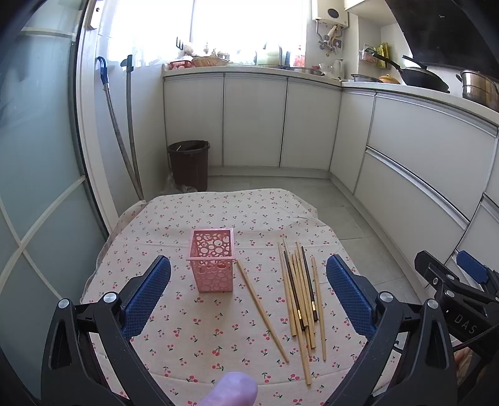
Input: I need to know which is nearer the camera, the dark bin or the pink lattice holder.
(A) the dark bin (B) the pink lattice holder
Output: (B) the pink lattice holder
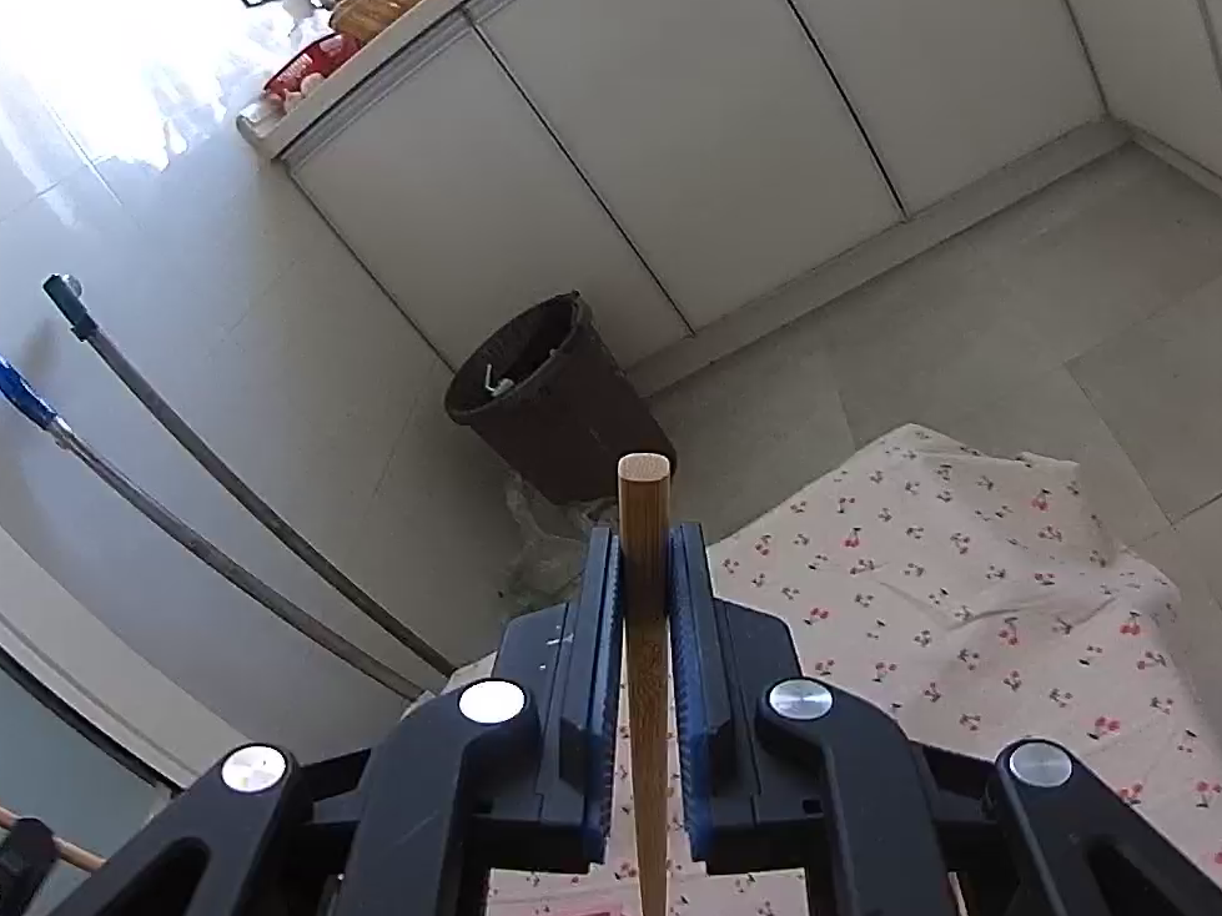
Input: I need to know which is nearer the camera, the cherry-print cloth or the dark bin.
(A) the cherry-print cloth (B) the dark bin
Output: (A) the cherry-print cloth
